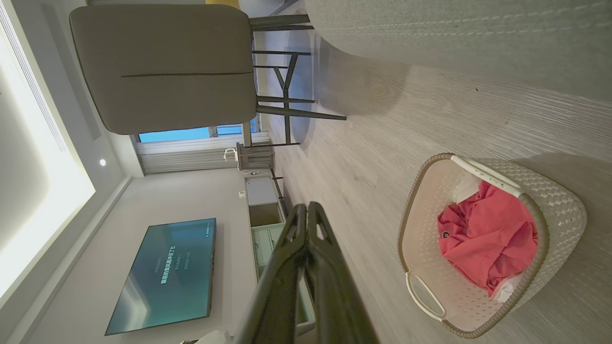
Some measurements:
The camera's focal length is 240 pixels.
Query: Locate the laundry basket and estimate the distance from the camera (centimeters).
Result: [560, 210], 27.9 centimeters
